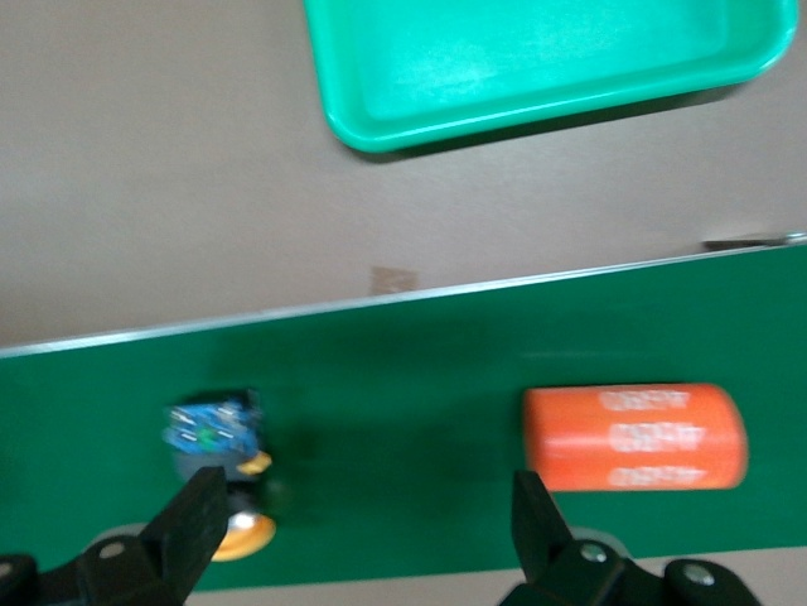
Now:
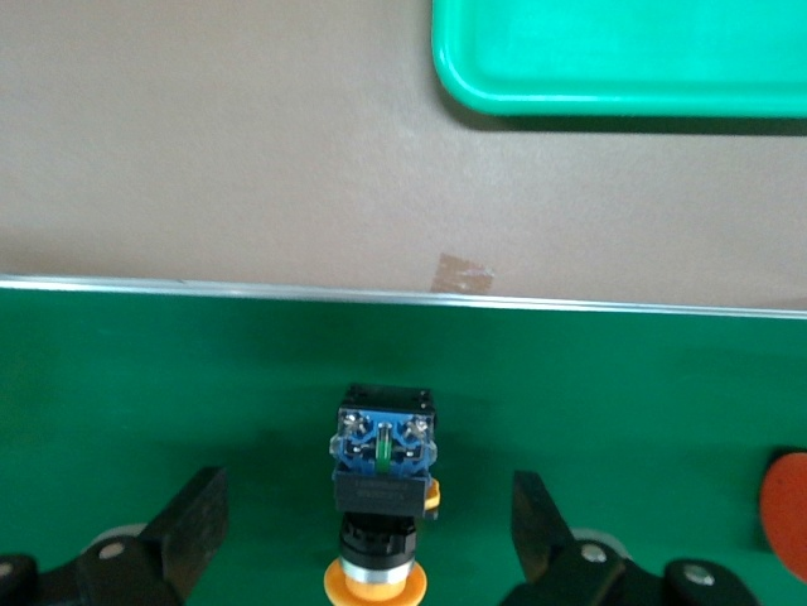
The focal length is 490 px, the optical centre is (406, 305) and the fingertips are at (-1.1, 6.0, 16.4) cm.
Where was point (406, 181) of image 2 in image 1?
[331, 214]
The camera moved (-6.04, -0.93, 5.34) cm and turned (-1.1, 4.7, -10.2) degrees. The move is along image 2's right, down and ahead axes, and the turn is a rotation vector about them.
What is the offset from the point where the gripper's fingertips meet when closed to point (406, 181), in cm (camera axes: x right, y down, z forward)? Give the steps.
Same point in image 1: (331, 214)
Lens distortion: small
Corrected for the turn = (331, 214) rotated by (1.1, -4.7, 10.2) degrees = (308, 187)
Disparity in x = 308 - 406 = -98 px
Pixels from centre = 308 - 406 = -98 px
Depth = (focal length * move right - pixels from centre * move ahead) / disparity = (490 * (-6.04) - (-98) * 5.34) / (-98) = (-2959.6 - (-523.32)) / (-98) = -2436.28 / (-98) = 24.9 cm
Right of the camera = (x - centre x) * depth / focal length = (406 - 406) * 24.9 / 490 = 0.0 cm
Down from the camera = (y - centre y) * depth / focal length = (181 - 305) * 24.9 / 490 = -6.3 cm
From the fingertips = (right, down, depth) - fingertips = (0.0, -6.3, 24.9) - (-1.1, 6.0, 16.4) = (1.1, -12.3, 8.5) cm
Between the fingers? no
